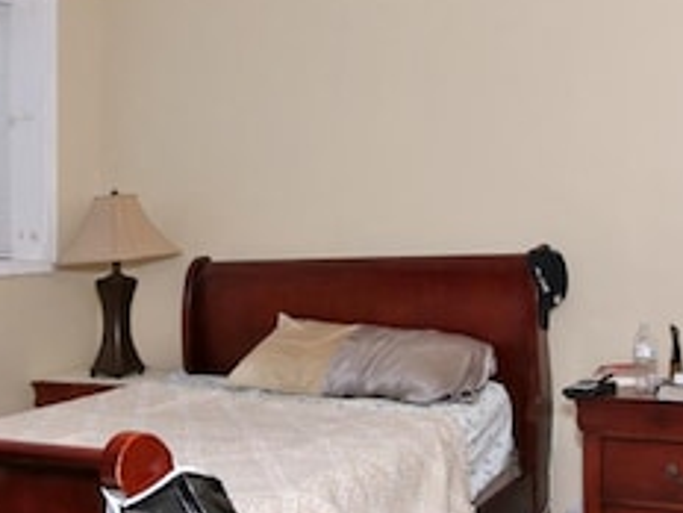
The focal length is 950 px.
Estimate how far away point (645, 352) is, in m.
3.094
